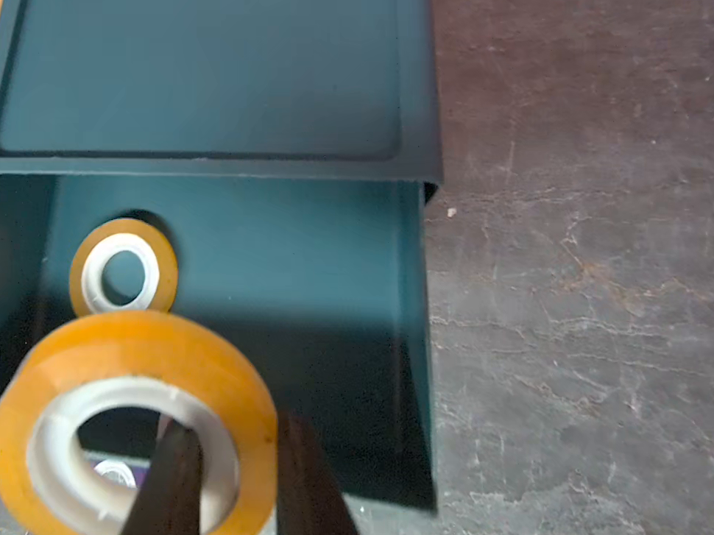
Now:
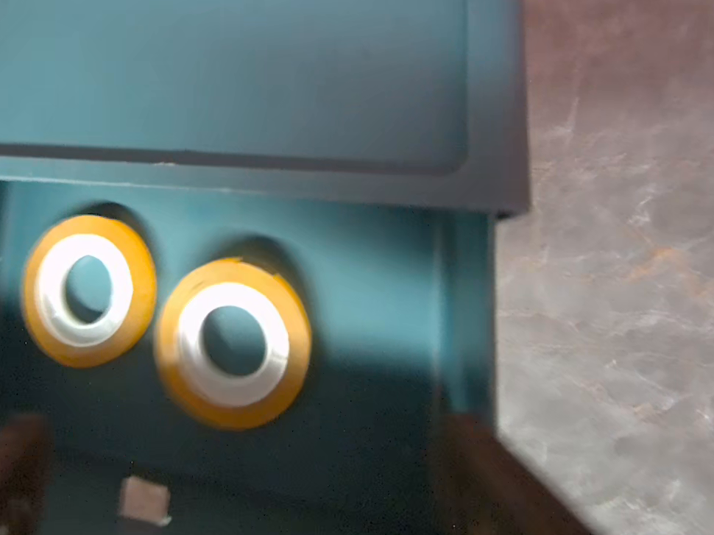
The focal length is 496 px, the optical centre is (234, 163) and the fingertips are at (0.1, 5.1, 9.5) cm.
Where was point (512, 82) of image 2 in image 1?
[427, 96]
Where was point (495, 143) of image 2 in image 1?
[421, 137]
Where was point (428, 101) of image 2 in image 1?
[376, 112]
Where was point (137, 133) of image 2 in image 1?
[173, 140]
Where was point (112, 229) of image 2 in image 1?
[143, 230]
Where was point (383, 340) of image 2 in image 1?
[358, 310]
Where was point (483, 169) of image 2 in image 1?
[413, 155]
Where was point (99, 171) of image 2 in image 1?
[150, 165]
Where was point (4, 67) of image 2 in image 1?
[78, 97]
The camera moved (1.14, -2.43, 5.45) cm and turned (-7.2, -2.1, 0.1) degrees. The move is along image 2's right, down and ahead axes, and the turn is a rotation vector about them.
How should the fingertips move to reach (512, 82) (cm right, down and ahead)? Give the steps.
Match in image 1: (427, 96)
Lens distortion: small
With the camera's turn undone = (427, 96) rotated by (7.2, 2.1, -0.1) degrees = (453, 29)
Shift in x = 453 − 512 = -59 px
Pixels from centre = 453 − 234 = 219 px
Depth = (focal length × move right − pixels from centre × move ahead) ÷ shift = (496 × 1.14 − 219 × 5.45) ÷ (-59) = (565.44 − 1193.55) ÷ (-59) = -628.11 ÷ (-59) = 10.6 cm
Right of the camera = (x − centre x) × depth ÷ focal length = (512 − 234) × 10.6 ÷ 496 = 5.9 cm
Down from the camera = (y − centre y) × depth ÷ focal length = (82 − 163) × 10.6 ÷ 496 = -1.7 cm
Offset = (right, down, depth) − fingertips = (5.9, -1.7, 10.6) − (0.1, 5.1, 9.5) = (5.8, -6.8, 1.1) cm
Between the fingers? no
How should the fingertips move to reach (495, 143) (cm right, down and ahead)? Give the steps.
Match in image 1: (421, 137)
Lens distortion: small
With the camera's turn undone = (421, 137) rotated by (7.2, 2.1, -0.1) degrees = (445, 73)
Shift in y = 73 − 143 = -70 px
Pixels from centre = 73 − 163 = -90 px
Depth = (focal length × move down − pixels from centre × move ahead) ÷ shift = (496 × (-2.43) − (-90) × 5.45) ÷ (-70) = (-1205.28 − (-490.5)) ÷ (-70) = -714.78 ÷ (-70) = 10.2 cm
Right of the camera = (x − centre x) × depth ÷ focal length = (495 − 234) × 10.2 ÷ 496 = 5.4 cm
Down from the camera = (y − centre y) × depth ÷ focal length = (143 − 163) × 10.2 ÷ 496 = -0.4 cm
Offset = (right, down, depth) − fingertips = (5.4, -0.4, 10.2) − (0.1, 5.1, 9.5) = (5.3, -5.5, 0.7) cm
Between the fingers? no
